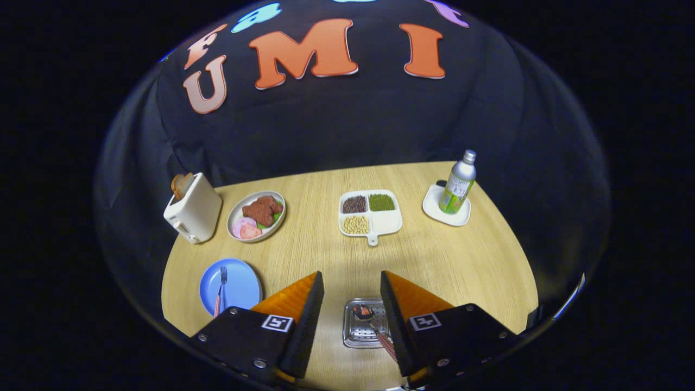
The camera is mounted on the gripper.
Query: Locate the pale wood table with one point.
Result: (445, 260)
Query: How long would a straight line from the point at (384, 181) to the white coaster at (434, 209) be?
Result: 0.203 m
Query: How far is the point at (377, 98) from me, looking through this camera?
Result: 0.499 m
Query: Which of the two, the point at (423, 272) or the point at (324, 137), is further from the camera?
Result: the point at (324, 137)
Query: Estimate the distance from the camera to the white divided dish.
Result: 0.426 m
